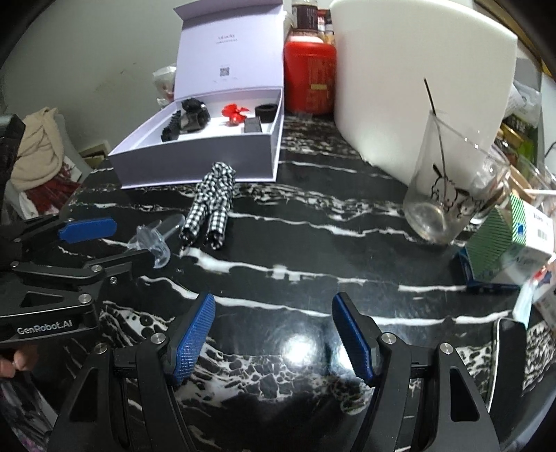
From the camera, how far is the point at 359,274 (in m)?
0.158

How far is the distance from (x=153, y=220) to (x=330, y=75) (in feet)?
1.229

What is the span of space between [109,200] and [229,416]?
0.982ft

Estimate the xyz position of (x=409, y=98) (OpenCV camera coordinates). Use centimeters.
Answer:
(14.4, -14.8, 15.9)

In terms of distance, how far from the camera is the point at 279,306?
5.73 inches

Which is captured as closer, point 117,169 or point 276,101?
point 117,169

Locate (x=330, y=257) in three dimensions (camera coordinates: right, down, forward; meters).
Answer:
(0.046, 0.016, 0.169)

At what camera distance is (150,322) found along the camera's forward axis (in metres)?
0.137

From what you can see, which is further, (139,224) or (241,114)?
(241,114)

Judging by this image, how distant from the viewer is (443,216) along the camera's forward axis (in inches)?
5.53

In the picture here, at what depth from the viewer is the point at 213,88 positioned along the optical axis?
0.328 metres

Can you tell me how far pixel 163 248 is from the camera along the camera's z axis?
0.166 m

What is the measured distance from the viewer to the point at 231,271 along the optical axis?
0.165 m

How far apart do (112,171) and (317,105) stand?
0.400 meters

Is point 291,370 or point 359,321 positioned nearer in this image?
point 359,321

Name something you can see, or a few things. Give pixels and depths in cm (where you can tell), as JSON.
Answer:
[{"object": "red canister", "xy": [309, 80], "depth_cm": 30.3}, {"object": "white board", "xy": [417, 80], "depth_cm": 13.7}, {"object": "drinking glass", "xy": [448, 194]}]

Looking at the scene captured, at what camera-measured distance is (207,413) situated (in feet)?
0.319

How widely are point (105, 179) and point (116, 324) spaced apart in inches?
10.92
